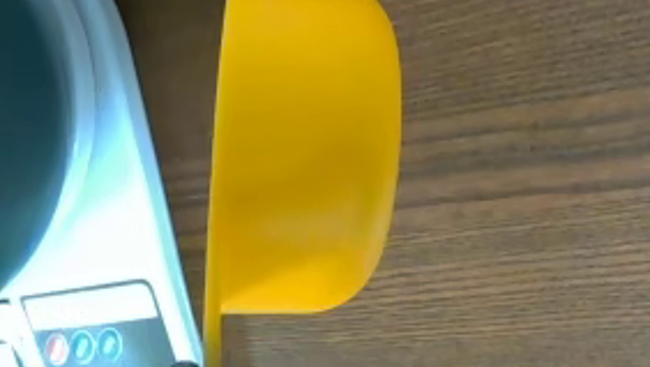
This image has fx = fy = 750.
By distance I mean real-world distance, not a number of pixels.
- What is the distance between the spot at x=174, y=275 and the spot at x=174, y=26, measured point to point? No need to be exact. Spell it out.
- Ninety-five millimetres
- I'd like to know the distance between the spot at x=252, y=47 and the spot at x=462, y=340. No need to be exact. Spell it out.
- One hundred seventy-four millimetres
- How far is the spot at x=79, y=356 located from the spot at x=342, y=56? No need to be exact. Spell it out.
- Two hundred thirty millimetres
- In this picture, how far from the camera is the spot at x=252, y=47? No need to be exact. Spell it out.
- One hundred eight millimetres
